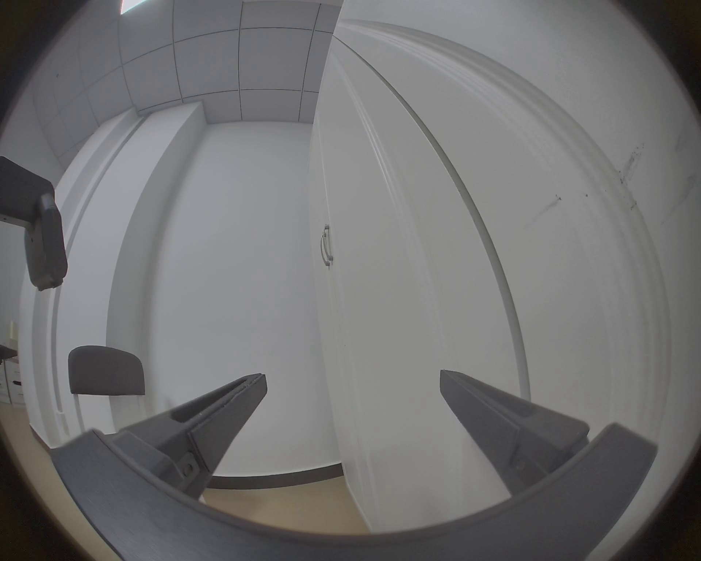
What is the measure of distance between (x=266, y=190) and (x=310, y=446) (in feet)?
5.384

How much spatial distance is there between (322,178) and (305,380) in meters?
0.940

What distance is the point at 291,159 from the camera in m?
1.391

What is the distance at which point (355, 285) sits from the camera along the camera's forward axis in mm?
346

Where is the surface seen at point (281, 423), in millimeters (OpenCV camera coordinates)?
(-355, 733, 800)

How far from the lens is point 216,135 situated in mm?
1293

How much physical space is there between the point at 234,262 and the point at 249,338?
0.448 meters

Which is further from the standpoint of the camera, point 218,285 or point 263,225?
point 263,225

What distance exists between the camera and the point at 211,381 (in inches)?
30.28

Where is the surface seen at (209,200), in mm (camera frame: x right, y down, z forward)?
(-990, -564, 1077)

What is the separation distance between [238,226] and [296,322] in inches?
28.33

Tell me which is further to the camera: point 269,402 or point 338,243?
point 269,402

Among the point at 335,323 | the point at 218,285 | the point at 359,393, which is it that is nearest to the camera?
the point at 359,393

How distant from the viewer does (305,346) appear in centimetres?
97.2

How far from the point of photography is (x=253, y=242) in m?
1.076

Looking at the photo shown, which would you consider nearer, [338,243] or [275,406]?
[338,243]

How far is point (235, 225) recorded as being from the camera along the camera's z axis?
42.45 inches

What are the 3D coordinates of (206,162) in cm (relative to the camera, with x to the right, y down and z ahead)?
(-119.1, -98.5, 117.0)

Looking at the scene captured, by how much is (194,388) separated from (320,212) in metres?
1.072

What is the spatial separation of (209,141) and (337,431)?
235.9 centimetres

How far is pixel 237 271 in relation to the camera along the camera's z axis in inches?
39.15

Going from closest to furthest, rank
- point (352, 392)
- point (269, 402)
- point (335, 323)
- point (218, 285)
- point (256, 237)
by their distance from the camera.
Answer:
1. point (352, 392)
2. point (335, 323)
3. point (269, 402)
4. point (218, 285)
5. point (256, 237)

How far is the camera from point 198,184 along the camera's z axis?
3.579 feet
